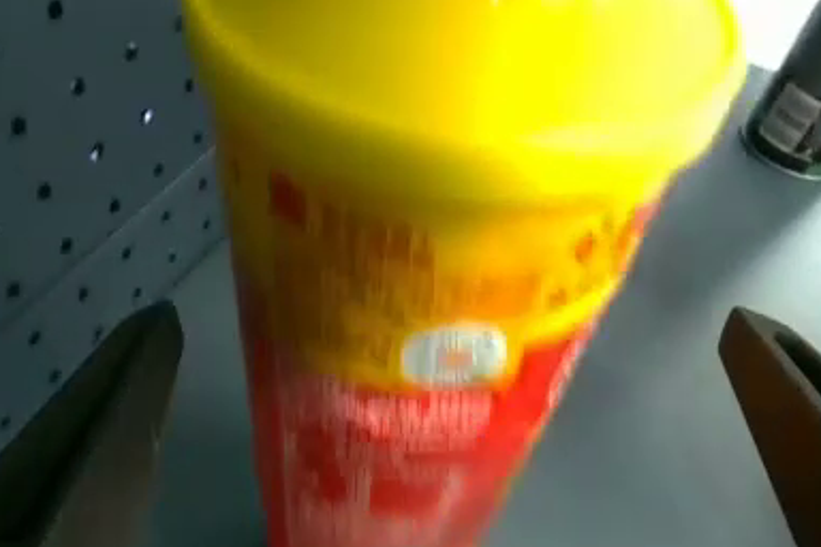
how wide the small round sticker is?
Around 0.015 meters
